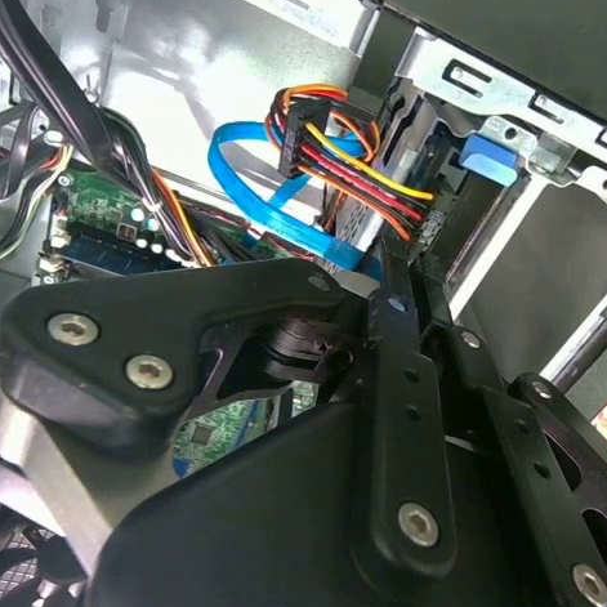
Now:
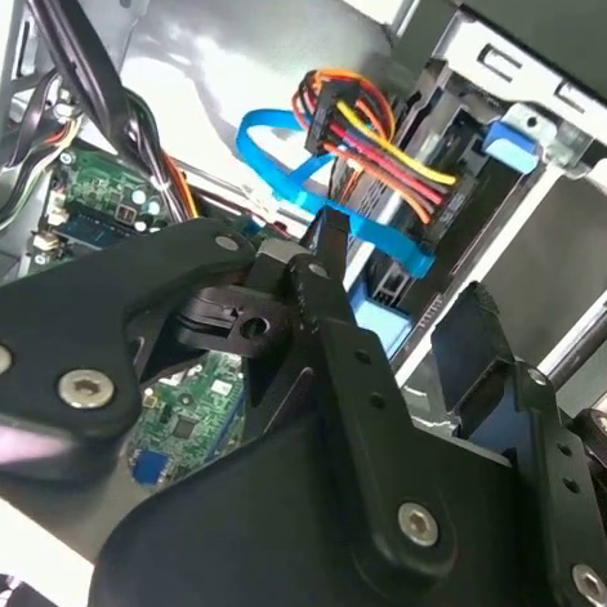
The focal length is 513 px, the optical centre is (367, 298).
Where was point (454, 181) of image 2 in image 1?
[431, 197]
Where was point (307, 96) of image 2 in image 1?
[277, 117]
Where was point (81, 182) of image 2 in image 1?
[81, 203]
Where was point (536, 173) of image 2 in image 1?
[521, 183]
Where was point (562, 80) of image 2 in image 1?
[535, 92]
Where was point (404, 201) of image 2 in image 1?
[383, 219]
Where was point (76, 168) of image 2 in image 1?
[75, 189]
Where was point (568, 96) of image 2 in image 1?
[544, 107]
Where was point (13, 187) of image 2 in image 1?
[16, 212]
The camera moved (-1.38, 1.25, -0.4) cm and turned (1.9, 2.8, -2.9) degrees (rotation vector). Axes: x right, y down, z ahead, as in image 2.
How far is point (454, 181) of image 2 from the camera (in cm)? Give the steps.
In image 1: (431, 197)
Lens distortion: small
With the camera's turn undone = (431, 197) rotated by (-1.9, -2.8, 2.9) degrees = (410, 218)
Disparity in x = 410 - 454 = -44 px
Pixels from centre = 410 - 367 = 43 px
Depth = (focal length * move right - pixels from centre * move ahead) / disparity = (513 * (-1.38) - 43 * (-0.4)) / (-44) = (-707.94 - (-17.2)) / (-44) = -690.74 / (-44) = 15.7 cm
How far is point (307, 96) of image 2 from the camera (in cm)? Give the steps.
In image 1: (277, 117)
Lens distortion: small
With the camera's turn undone = (277, 117) rotated by (-1.9, -2.8, 2.9) degrees = (261, 129)
Disparity in x = 261 - 307 = -46 px
Pixels from centre = 261 - 367 = -106 px
Depth = (focal length * move right - pixels from centre * move ahead) / disparity = (513 * (-1.38) - (-106) * (-0.4)) / (-46) = (-707.94 - 42.4) / (-46) = -750.34 / (-46) = 16.3 cm
